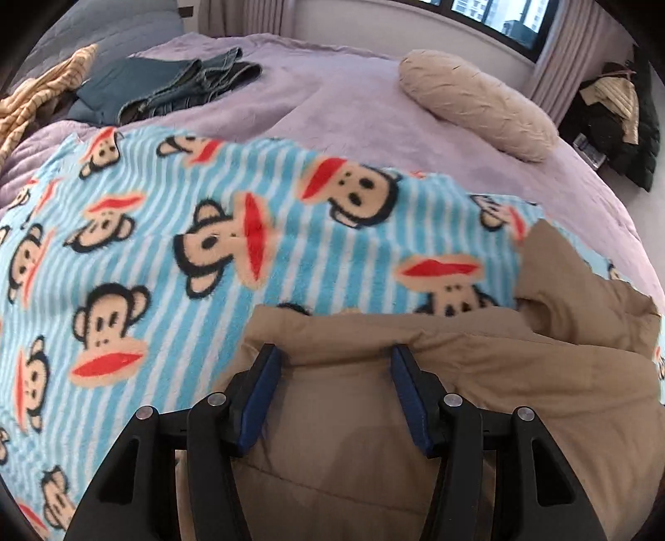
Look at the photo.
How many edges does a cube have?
12 edges
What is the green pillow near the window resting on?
The pillow is beige, not green, and it rests on a lilac bedspread.
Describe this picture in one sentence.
A gripper with two dark fingers is over a tan padded garment lying on a patterned blanket on a bed, with a pillow, folded clothes and a window behind.
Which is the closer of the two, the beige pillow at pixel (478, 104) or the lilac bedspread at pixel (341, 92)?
beige pillow
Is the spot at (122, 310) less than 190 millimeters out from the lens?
Yes.
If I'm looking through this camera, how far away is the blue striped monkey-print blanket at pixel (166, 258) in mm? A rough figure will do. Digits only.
139
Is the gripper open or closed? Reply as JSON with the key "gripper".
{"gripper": "open"}
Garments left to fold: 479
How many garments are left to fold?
479 garments
